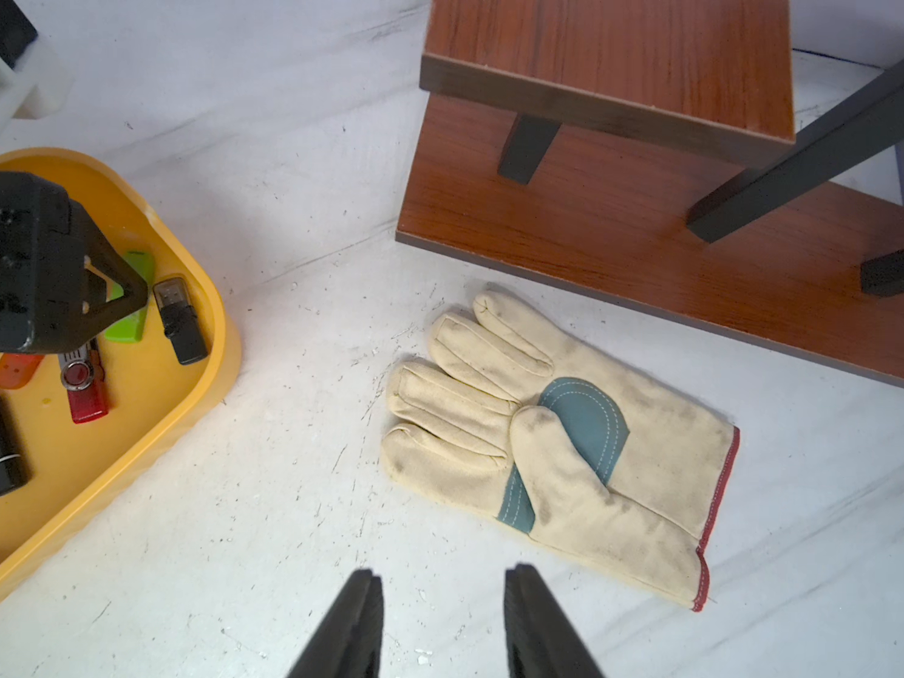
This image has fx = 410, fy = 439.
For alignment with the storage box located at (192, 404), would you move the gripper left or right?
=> left
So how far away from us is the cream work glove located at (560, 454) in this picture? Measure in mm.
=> 273
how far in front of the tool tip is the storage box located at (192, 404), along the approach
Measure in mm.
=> 111
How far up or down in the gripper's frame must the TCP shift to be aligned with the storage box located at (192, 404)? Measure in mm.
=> down 24
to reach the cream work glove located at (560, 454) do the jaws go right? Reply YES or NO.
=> YES
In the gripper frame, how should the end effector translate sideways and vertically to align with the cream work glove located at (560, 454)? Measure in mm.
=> right 78, down 88
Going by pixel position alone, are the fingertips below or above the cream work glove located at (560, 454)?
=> below
